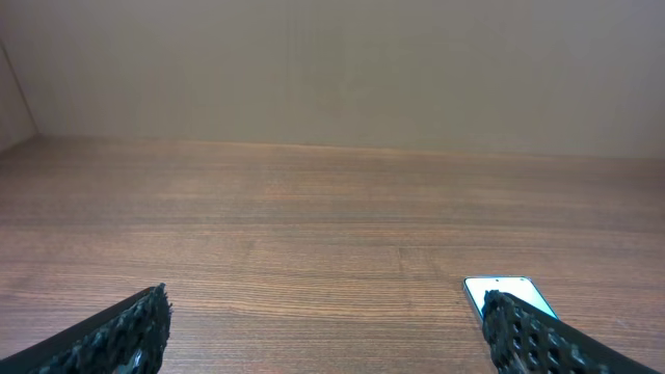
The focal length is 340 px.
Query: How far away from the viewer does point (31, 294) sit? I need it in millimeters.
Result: 308 mm
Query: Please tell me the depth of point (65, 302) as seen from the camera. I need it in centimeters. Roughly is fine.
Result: 30 cm
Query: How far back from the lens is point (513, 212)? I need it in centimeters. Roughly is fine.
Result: 46 cm
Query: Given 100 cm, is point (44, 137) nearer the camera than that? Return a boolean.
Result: true
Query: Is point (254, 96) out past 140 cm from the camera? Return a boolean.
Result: false
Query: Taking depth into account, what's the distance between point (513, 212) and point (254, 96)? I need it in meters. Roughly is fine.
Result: 0.45 m
